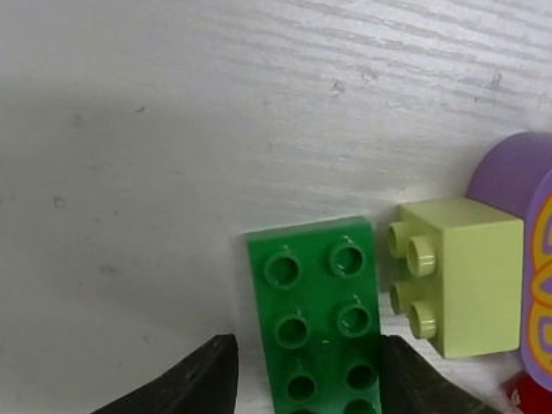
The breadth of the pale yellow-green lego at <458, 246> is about 0.03 meters.
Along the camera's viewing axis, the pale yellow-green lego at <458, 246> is 0.12 meters out.
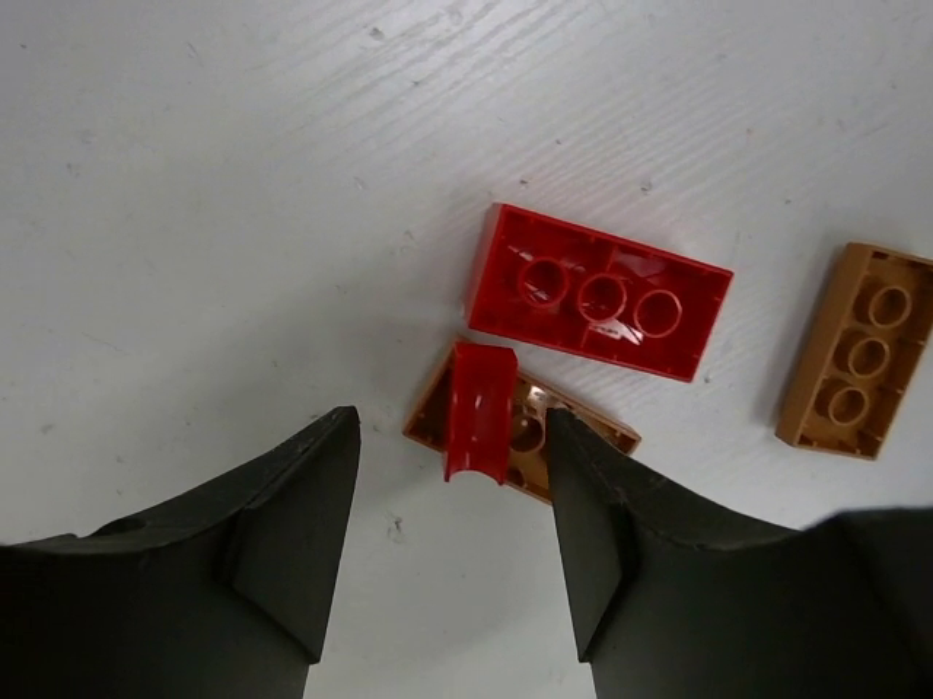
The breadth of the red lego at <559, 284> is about 0.03 meters.
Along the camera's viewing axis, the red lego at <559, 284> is 0.15 meters out.
